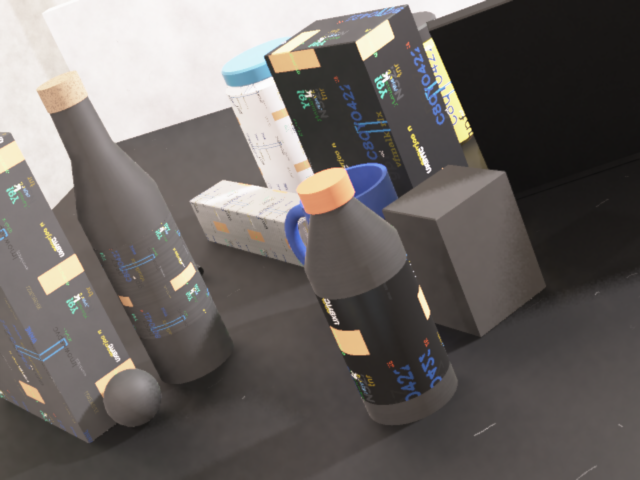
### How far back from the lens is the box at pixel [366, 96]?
87.2 cm

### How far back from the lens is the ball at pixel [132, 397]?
80.0 cm

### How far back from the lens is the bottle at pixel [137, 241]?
81.1 cm

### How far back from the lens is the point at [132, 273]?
81.9 cm

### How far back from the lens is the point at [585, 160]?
88.5 cm

